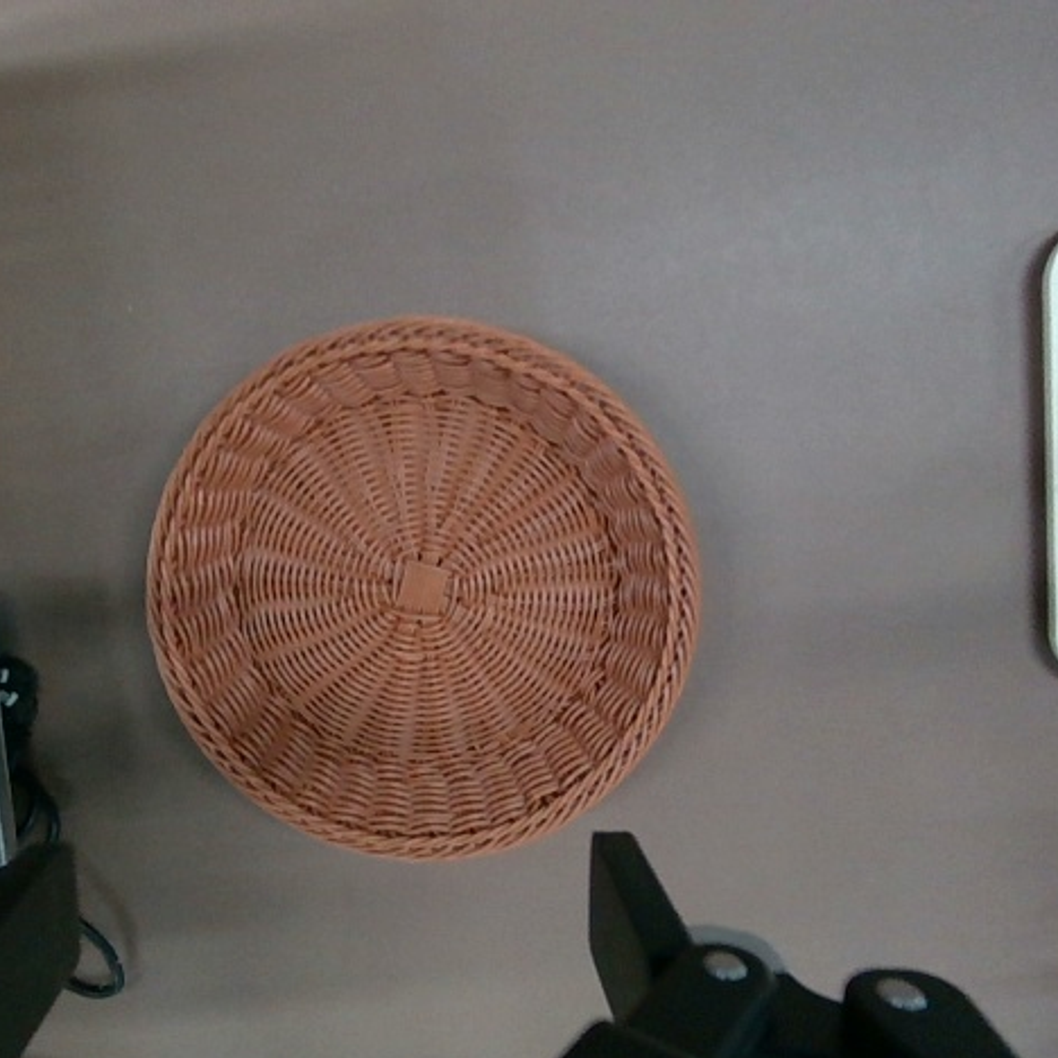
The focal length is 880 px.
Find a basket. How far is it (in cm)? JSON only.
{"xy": [428, 575], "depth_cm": 50.6}
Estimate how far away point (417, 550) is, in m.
0.504
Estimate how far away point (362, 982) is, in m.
0.568
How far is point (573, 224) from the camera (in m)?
0.483
